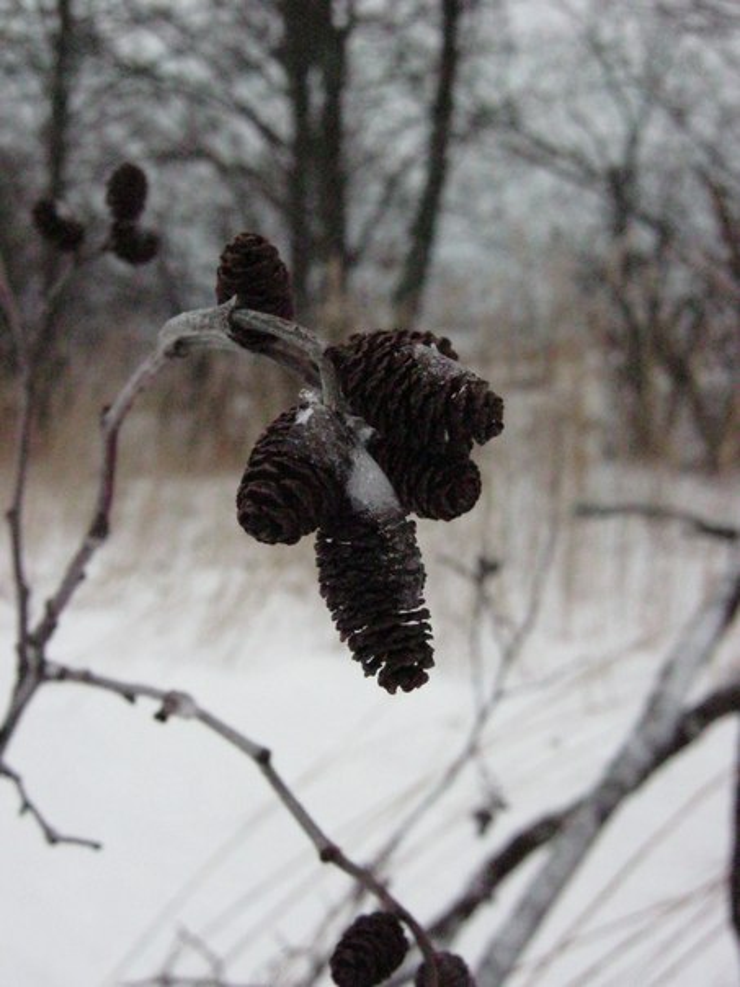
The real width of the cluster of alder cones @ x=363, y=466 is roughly 0.023 m.
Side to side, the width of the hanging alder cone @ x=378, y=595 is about 0.009 m.
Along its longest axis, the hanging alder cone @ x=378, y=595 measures 0.017 m.
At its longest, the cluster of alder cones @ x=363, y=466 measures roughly 0.041 m.
